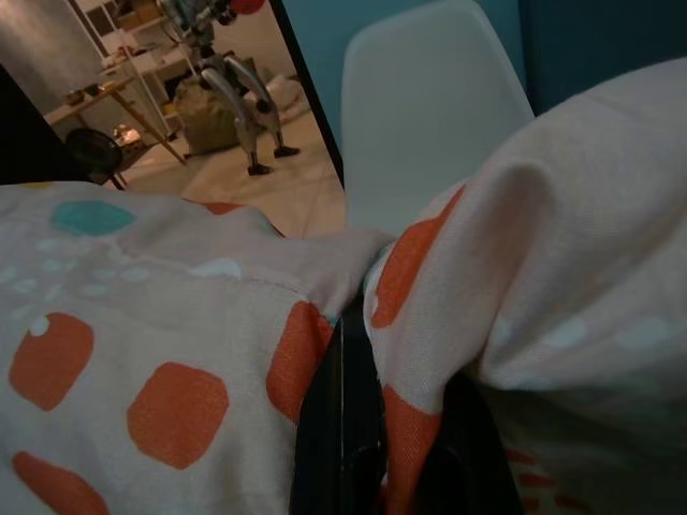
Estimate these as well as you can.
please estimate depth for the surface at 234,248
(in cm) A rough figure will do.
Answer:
13 centimeters from the camera.
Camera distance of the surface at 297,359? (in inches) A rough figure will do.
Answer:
4 inches.
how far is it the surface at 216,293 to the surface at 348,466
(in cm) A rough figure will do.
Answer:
Roughly 6 centimeters in a straight line.
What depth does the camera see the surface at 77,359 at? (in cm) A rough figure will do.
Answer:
Looks like 11 centimeters.
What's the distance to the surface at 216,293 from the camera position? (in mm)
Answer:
The depth is 111 millimeters.
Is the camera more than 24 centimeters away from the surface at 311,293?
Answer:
No
